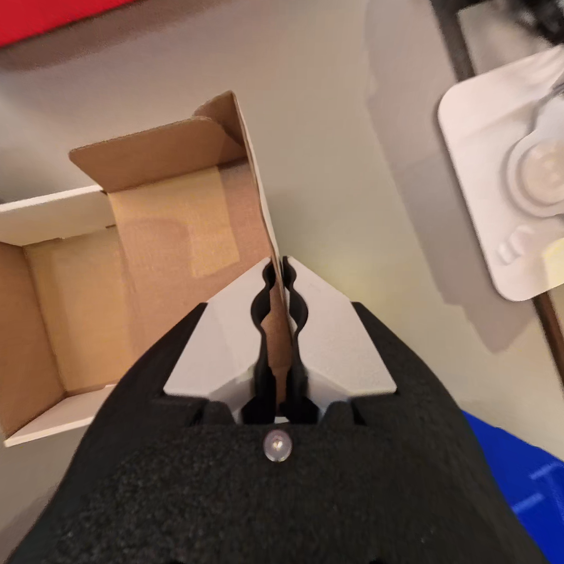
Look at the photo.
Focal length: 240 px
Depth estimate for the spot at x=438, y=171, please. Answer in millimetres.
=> I'd estimate 237 millimetres.
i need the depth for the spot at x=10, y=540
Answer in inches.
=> Its depth is about 8.3 inches.
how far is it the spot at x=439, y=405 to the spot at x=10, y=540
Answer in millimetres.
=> It's about 375 millimetres.
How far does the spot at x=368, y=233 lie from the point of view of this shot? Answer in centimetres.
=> The camera is 23.3 centimetres from the spot at x=368, y=233.
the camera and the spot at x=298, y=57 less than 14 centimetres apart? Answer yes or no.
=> no
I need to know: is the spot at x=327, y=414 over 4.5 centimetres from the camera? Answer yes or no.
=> yes
